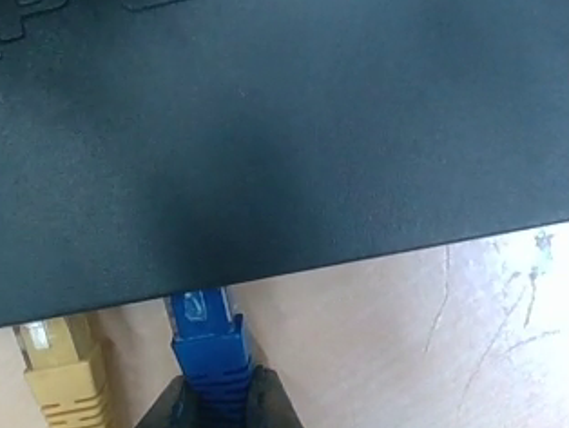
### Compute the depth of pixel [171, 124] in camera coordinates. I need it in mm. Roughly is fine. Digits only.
110

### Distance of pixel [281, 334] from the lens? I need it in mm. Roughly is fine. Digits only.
143

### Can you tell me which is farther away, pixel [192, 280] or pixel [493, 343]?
pixel [493, 343]

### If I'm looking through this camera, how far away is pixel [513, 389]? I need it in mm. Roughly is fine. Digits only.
147

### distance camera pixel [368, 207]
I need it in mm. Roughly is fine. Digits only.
114

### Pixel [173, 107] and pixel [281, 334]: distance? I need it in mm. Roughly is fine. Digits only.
55

